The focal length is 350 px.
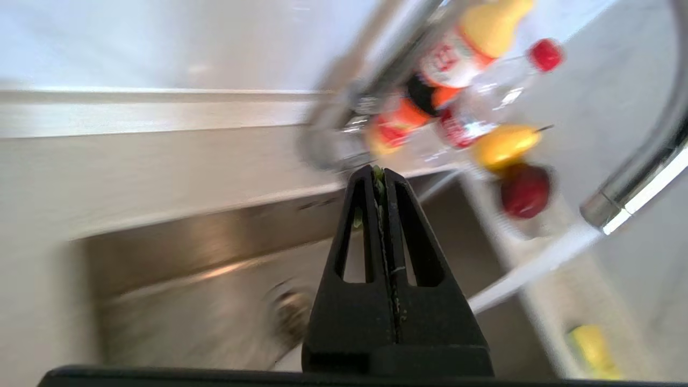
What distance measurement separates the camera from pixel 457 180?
0.56m

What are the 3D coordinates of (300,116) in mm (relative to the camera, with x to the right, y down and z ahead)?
(-57, -100, 440)

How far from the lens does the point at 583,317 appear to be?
0.54m

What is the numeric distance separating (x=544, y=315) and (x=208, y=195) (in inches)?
19.49

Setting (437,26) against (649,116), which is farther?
(649,116)

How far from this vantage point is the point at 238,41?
0.978 ft

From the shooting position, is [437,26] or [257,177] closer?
[437,26]

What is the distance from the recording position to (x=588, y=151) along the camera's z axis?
52.5 cm

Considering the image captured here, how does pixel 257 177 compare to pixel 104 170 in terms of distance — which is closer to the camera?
pixel 104 170

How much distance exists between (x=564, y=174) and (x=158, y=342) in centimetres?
66.4

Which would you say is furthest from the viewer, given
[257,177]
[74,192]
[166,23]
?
[257,177]

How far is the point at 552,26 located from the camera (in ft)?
1.57

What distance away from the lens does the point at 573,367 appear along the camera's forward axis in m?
0.48

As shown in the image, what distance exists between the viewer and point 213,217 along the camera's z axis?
38.4 centimetres

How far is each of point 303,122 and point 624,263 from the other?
51.5 cm

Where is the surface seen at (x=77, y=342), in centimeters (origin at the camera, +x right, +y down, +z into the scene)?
(-21.7, 11.9, 27.6)

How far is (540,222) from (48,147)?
65.2 cm

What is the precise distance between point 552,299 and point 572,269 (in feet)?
0.23

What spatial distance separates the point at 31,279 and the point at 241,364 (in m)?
0.31

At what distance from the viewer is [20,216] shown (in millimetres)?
291

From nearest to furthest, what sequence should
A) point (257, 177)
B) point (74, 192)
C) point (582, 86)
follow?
point (74, 192) < point (257, 177) < point (582, 86)

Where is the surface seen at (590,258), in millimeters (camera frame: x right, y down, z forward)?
(391, 101, 547)

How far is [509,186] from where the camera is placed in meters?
0.53
